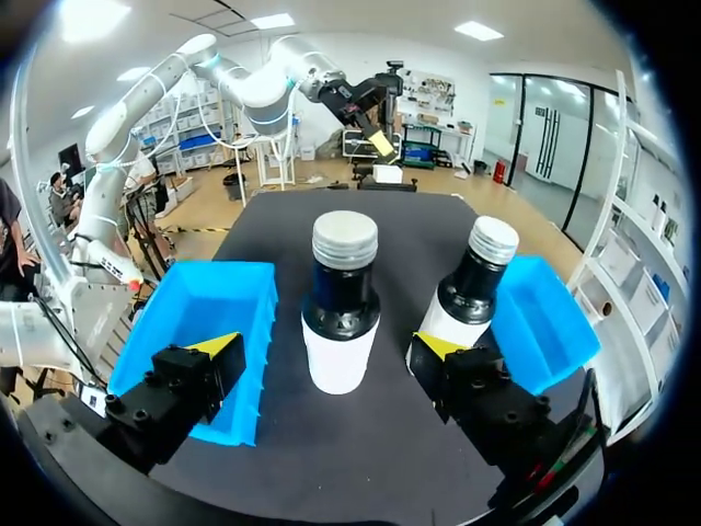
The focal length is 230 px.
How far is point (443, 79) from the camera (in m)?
3.015
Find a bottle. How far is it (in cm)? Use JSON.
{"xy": [342, 306], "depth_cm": 14.9}
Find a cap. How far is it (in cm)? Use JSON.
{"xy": [344, 238], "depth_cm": 12.6}
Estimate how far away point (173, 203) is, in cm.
229.6
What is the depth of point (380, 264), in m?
0.420
